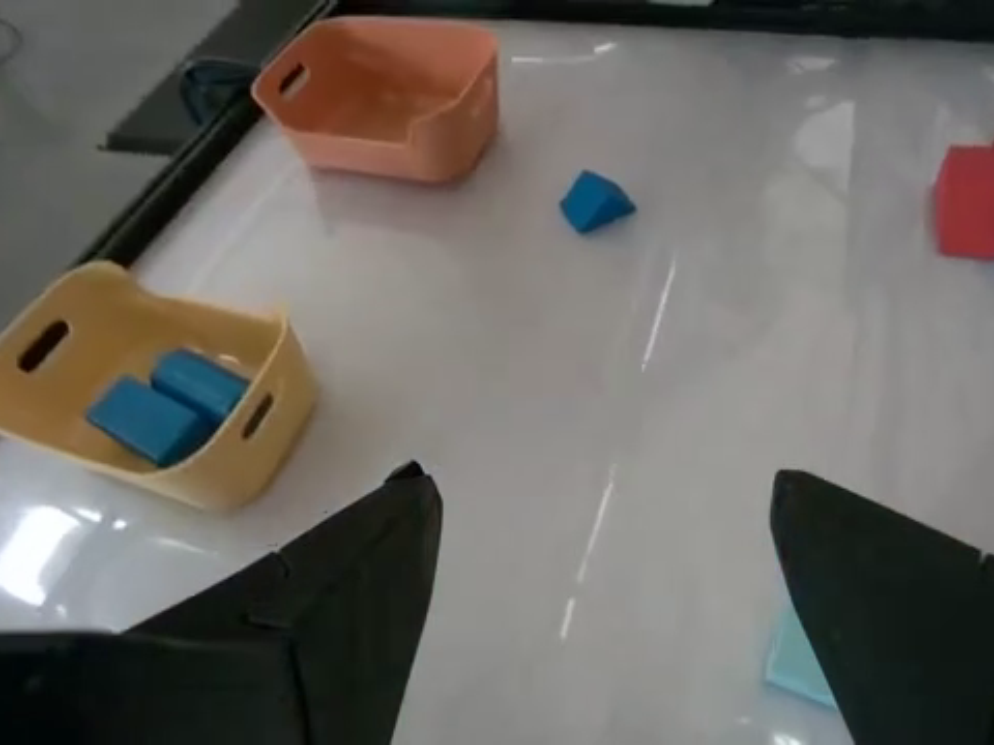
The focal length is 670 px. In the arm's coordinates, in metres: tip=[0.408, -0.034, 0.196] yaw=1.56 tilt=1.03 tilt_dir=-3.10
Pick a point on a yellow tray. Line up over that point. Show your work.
Yellow tray: pixel (264, 414)
Spot straight below the gripper: (619, 733)
Offset right in the picture ≈ -0.159 m
Offset up in the picture ≈ 0.131 m
Picture right, in the arm's axes = (cos(yaw), sin(yaw)) = (cos(1.56), sin(1.56)) = (0.011, 1.000)
Picture up, in the arm's axes = (-sin(yaw), cos(yaw)) = (-1.000, 0.011)
Move = offset right * picture right + offset up * picture up = -0.159 * (0.011, 1.000) + 0.131 * (-1.000, 0.011) = (-0.133, -0.158) m
Target = tip + move = (0.408, -0.034) + (-0.133, -0.158) = (0.275, -0.192) m
Length of the move = sqrt((-0.133)^2 + (-0.158)^2) = 0.207 m
Lined up to begin with (within 0.02 m)? 0.207 >= 0.02, so no
